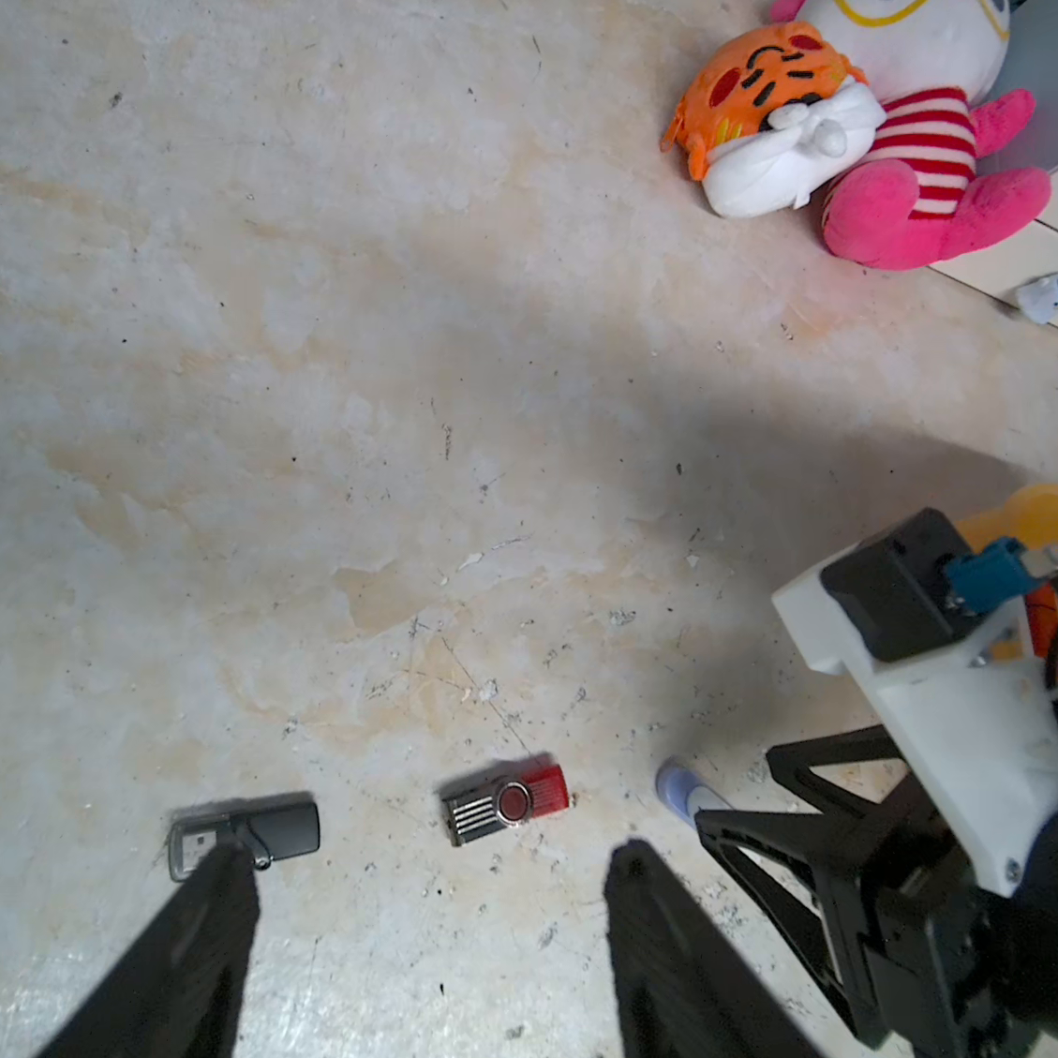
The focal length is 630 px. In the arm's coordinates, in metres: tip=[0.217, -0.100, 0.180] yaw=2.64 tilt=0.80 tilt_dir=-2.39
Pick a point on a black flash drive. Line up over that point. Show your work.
Black flash drive: pixel (266, 830)
Where the gripper would land: (319, 769)
Offset right in the picture ≈ -0.019 m
Offset up in the picture ≈ -0.019 m
Picture right, in the arm's axes = (cos(yaw), sin(yaw)) = (cos(2.64), sin(2.64)) = (-0.877, 0.481)
Picture up, in the arm's axes = (-sin(yaw), cos(yaw)) = (-0.481, -0.877)
Move = offset right × picture right + offset up × picture up = -0.019 × (-0.877, 0.481) + (-0.019) × (-0.481, -0.877) = (0.026, 0.008) m
Goal = tip + move = (0.217, -0.100) + (0.026, 0.008) = (0.243, -0.092) m
Length of the move = √(0.026² + 0.008²) = 0.027 m
Lined up before moving (within 0.02 m)? 0.027 ≥ 0.02, so no
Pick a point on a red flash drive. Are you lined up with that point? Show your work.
Red flash drive: pixel (508, 805)
Where the gripper would land: (319, 769)
Offset right in the picture ≈ 0.078 m
Offset up in the picture ≈ -0.015 m
Picture right, in the arm's axes = (cos(yaw), sin(yaw)) = (cos(2.64), sin(2.64)) = (-0.877, 0.481)
Picture up, in the arm's axes = (-sin(yaw), cos(yaw)) = (-0.481, -0.877)
Move = offset right × picture right + offset up × picture up = 0.078 × (-0.877, 0.481) + (-0.015) × (-0.481, -0.877) = (-0.061, 0.051) m
Goal = tip + move = (0.217, -0.100) + (-0.061, 0.051) = (0.156, -0.049) m
Length of the move = √((-0.061)² + 0.051²) = 0.080 m
Lined up (within 0.02 m)? 0.080 ≥ 0.02, so no
